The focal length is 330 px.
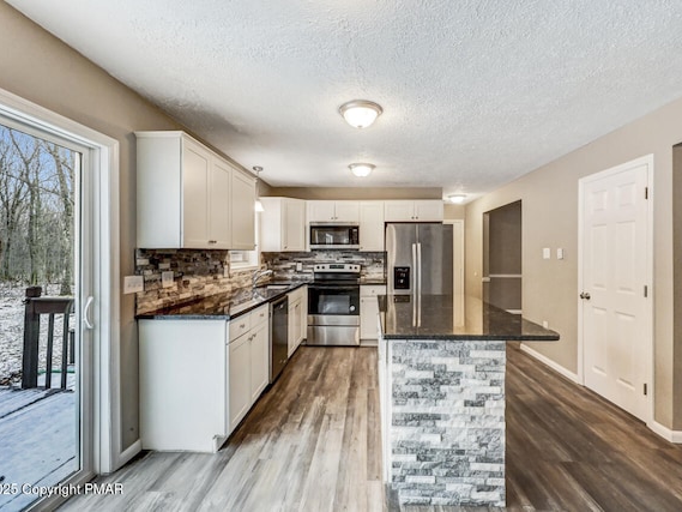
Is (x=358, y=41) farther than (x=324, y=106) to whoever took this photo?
No

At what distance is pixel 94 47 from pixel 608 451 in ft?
12.8

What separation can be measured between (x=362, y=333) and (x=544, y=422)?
2602 millimetres

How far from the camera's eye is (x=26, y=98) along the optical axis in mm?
1553

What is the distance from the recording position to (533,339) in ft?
4.89

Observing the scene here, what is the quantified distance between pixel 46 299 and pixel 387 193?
4.34m

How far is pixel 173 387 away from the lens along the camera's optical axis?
7.27ft

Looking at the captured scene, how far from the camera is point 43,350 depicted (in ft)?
5.82

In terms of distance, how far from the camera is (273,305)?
10.8 ft

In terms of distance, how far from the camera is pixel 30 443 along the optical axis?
1727 millimetres

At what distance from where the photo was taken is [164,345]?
7.31 feet

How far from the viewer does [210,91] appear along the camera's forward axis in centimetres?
223

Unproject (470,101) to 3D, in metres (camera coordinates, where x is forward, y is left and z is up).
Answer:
(2.28, -0.93, 1.10)

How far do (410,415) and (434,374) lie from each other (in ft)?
0.82

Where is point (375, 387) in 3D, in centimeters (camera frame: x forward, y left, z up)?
(321, -35, -130)

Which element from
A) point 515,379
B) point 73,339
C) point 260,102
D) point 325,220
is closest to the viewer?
point 73,339

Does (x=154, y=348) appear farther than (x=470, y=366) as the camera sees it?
Yes

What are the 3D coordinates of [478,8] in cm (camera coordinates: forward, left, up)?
(140, -61, 109)

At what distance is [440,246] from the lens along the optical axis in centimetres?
464

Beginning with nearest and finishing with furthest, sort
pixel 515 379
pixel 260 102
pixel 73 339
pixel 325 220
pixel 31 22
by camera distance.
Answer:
1. pixel 31 22
2. pixel 73 339
3. pixel 260 102
4. pixel 515 379
5. pixel 325 220

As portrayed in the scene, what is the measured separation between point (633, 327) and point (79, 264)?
3.94 meters

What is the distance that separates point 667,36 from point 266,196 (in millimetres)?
4478
